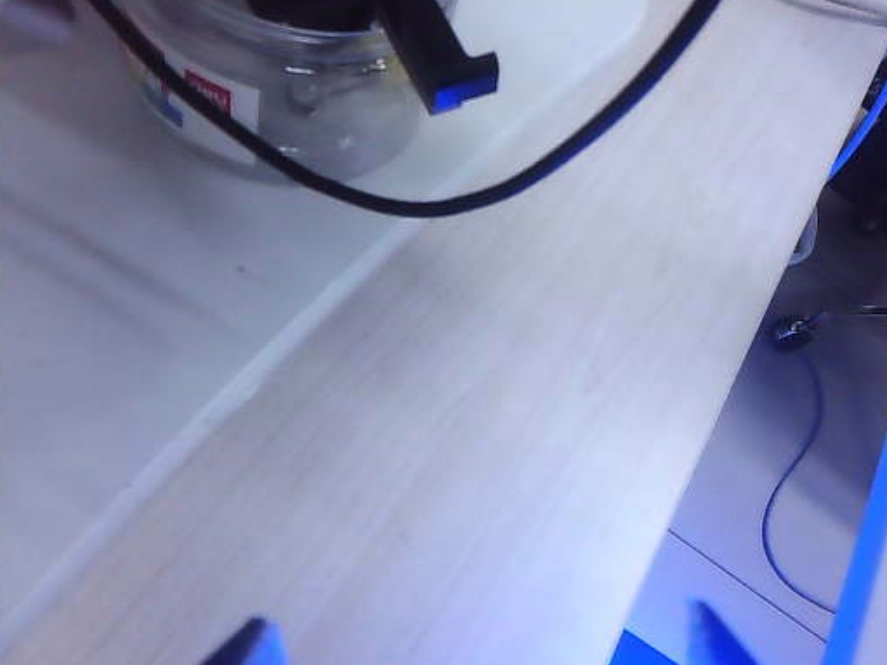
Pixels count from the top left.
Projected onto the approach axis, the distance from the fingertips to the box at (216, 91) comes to 16.6 centimeters.
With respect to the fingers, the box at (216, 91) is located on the left.
